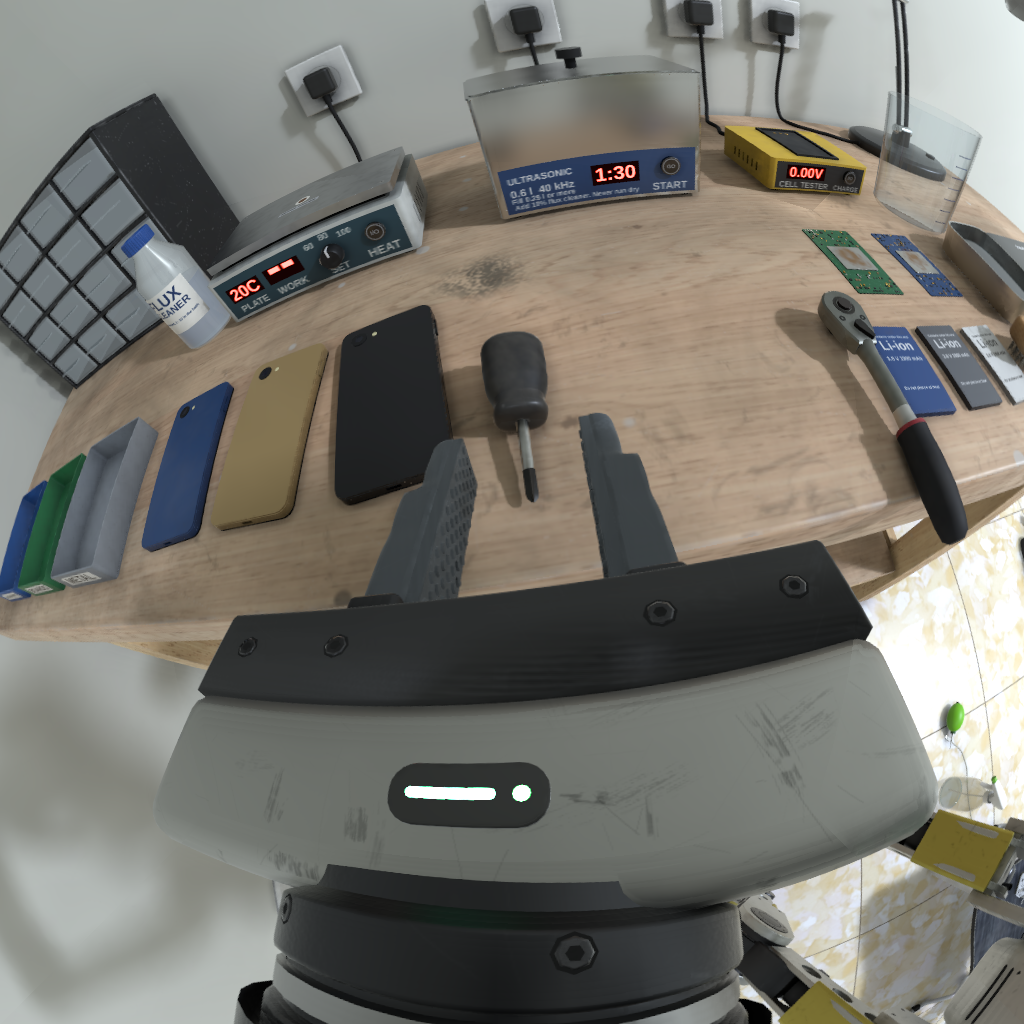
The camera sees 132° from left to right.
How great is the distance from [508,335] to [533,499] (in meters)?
0.09

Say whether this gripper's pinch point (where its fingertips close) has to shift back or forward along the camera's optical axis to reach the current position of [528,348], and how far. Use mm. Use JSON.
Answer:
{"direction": "forward", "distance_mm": 64}

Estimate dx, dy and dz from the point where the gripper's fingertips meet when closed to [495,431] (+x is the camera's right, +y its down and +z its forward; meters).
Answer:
(-0.013, -0.022, 0.083)

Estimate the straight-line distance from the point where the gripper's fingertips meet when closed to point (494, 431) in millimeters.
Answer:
87

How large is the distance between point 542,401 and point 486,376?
3.2 centimetres

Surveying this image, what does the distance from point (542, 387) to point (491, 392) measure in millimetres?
25

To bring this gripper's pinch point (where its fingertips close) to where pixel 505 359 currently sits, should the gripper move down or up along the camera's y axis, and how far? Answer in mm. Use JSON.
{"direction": "up", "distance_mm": 55}

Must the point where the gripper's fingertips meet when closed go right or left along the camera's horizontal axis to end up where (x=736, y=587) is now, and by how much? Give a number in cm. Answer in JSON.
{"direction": "right", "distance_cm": 2.8}

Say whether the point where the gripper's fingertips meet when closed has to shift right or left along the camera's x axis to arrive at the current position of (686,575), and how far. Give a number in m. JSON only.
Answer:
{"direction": "right", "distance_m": 0.021}

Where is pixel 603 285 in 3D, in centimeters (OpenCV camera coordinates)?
(6.2, -15.3, 27.0)

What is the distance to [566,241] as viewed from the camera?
303mm

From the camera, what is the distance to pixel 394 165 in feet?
0.99

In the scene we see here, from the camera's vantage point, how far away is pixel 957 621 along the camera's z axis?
766 millimetres

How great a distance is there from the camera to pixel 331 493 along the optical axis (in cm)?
24.1

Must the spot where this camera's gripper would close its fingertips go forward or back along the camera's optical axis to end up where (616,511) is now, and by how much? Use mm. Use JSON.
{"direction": "back", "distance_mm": 54}

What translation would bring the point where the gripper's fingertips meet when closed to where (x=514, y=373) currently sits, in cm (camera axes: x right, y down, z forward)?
(-0.3, -4.7, 5.9)

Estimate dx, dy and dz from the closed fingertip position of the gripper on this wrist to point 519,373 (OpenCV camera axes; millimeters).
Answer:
(-1, -47, 59)

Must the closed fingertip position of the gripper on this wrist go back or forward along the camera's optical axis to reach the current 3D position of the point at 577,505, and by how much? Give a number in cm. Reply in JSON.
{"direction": "forward", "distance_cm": 5.4}

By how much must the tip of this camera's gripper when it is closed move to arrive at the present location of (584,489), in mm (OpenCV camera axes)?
(29, 10, 57)

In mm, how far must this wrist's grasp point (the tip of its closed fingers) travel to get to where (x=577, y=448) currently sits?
74
